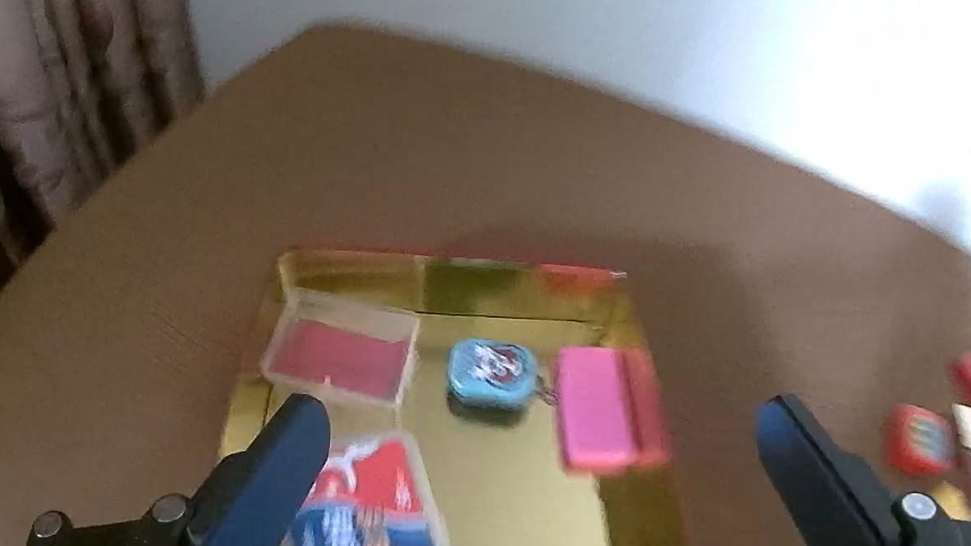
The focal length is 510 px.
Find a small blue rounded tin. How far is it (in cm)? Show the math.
Pixel: (492, 378)
Edges: (447, 371), (536, 379)
Apparent span = √((536 - 447)² + (379 - 371)²) = 89 px
True span ≈ 4.5 cm
Distance from the camera = focal length · true span / apparent span = 510 · 4.5 / 89 = 25.8 cm
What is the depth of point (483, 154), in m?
0.406
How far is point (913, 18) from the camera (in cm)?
36.0
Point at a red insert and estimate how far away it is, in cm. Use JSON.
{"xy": [341, 358], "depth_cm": 23.7}
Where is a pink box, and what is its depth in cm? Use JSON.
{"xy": [602, 422], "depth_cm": 24.3}
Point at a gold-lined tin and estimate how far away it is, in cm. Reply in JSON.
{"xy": [655, 525], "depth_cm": 21.6}
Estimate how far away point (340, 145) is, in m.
0.384
